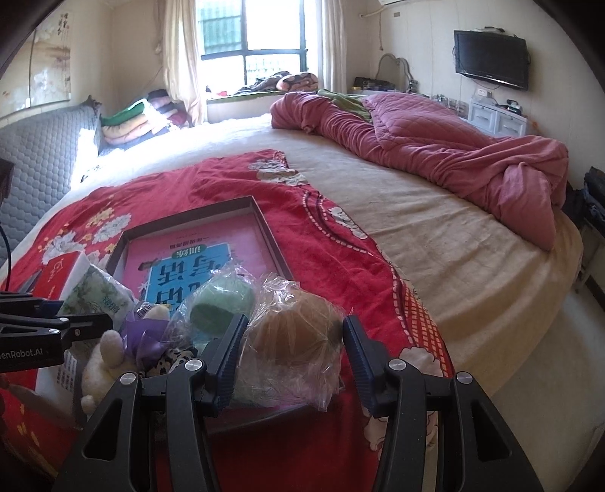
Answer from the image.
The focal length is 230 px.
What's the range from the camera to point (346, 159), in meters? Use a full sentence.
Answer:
The estimated depth of point (346, 159) from the camera is 0.599 meters.
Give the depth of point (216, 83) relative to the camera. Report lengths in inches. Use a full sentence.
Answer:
The distance from the camera to point (216, 83) is 99.2 inches.
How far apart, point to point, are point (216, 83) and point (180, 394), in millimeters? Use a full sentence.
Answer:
A string stretched from point (216, 83) to point (180, 394) would measure 3753 millimeters.
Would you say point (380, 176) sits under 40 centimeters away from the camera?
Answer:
no
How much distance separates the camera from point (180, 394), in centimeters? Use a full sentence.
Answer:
Point (180, 394) sits 5.8 centimeters from the camera.
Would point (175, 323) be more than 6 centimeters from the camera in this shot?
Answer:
yes
